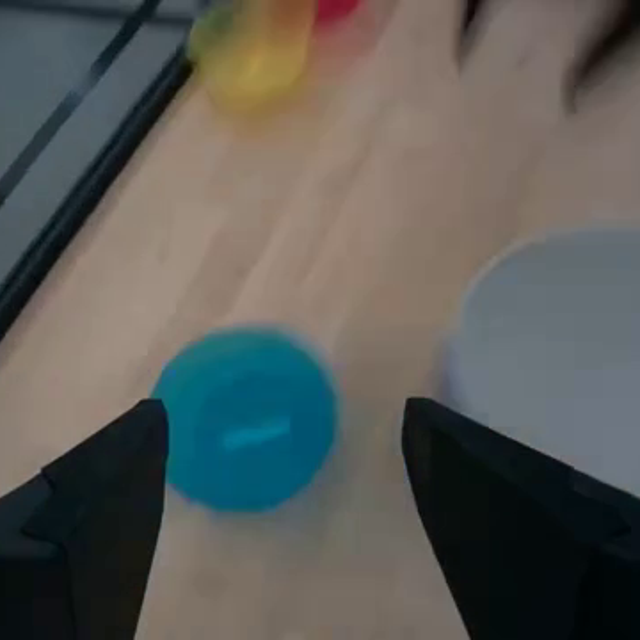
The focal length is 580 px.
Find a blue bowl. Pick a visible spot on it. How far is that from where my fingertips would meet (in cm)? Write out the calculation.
Where the fingertips would meet: pixel (290, 425), depth ≈ 11.0 cm
Blue bowl: pixel (242, 388), depth ≈ 40.0 cm
Forward = object depth - fingertip depth = 40.0 - 11.0 = 29.0 cm
Right of the fingertips ≈ -0.6 cm
Down from the fingertips ≈ 2.5 cm
Distance = √(forward² + right² + down²) = √(29.0² + (-0.6)² + 2.5²) = 29.1 cm
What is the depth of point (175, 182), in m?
0.522
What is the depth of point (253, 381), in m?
0.399
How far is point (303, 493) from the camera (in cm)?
36.5
